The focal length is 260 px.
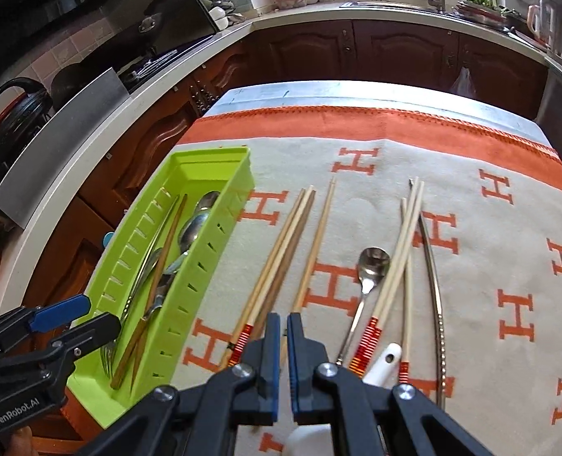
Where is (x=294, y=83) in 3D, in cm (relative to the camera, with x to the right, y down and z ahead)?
(2.6, -29.0, 44.4)

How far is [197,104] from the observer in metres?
0.579

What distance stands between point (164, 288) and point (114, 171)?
12.73 inches

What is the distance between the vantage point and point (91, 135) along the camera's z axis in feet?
1.180

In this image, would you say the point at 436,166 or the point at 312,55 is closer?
the point at 436,166

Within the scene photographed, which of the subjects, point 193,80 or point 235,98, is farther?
point 193,80

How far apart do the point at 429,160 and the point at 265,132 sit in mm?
220

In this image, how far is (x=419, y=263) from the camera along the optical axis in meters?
0.187

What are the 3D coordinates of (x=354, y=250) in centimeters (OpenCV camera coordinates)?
(6.3, 1.8, 20.9)

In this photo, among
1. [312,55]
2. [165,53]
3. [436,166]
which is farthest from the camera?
[312,55]

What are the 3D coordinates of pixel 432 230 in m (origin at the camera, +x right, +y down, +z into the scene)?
(0.138, -0.001, 0.201)

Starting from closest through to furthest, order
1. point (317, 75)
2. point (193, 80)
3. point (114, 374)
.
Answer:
point (114, 374)
point (193, 80)
point (317, 75)

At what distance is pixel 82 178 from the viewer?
1.042 ft

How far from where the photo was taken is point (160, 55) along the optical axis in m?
0.609

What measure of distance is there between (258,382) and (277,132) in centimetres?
32.3

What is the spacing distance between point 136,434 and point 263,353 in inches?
2.13

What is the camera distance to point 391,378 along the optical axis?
141mm

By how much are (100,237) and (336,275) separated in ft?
1.398

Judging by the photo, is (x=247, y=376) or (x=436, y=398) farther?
(x=436, y=398)

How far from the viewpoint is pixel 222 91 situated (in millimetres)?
662

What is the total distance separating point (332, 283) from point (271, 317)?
0.319 feet

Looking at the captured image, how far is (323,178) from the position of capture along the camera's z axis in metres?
0.264

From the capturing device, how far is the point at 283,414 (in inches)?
5.69
